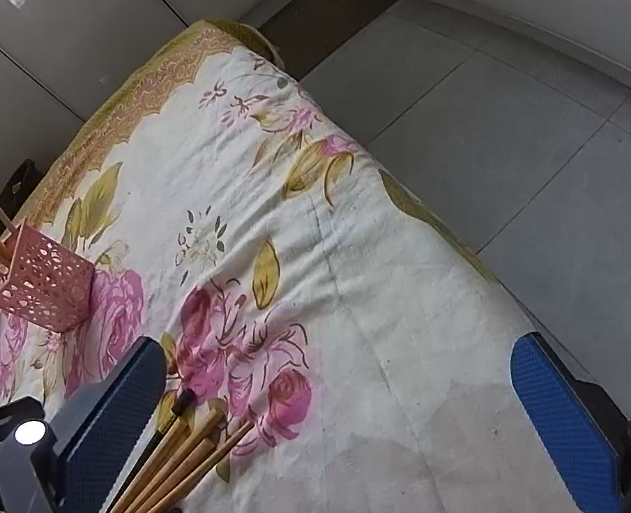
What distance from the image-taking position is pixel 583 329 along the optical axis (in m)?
0.435

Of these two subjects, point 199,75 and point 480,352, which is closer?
point 480,352

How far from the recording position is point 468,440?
0.177 metres

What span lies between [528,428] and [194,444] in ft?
0.671

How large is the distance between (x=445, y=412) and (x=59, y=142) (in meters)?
1.268

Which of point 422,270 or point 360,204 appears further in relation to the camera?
point 360,204

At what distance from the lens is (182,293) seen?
1.092 ft

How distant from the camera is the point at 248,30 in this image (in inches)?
25.26

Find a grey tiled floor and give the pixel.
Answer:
[592,193]

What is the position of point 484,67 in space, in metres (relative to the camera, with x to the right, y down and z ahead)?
(0.300, -0.334, 0.672)

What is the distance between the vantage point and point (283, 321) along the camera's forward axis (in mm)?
264

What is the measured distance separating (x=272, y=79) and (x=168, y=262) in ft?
0.701

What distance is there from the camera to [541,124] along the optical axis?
57.0 cm

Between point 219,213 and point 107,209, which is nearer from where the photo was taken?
point 219,213

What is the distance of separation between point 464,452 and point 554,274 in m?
0.389

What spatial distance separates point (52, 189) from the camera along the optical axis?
0.602 metres

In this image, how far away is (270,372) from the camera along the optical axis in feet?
0.837

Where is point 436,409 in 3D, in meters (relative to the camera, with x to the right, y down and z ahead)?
(0.057, 0.074, 0.192)
